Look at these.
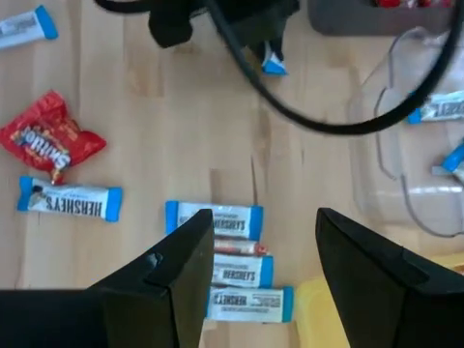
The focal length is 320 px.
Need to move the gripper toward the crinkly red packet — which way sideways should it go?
Left
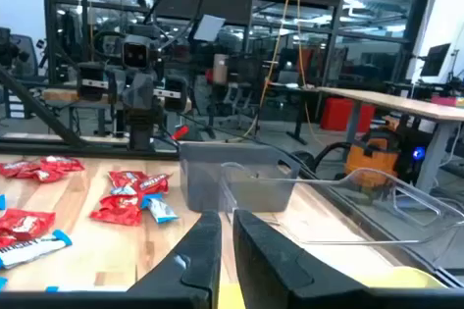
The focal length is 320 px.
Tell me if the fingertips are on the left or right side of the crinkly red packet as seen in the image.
Right
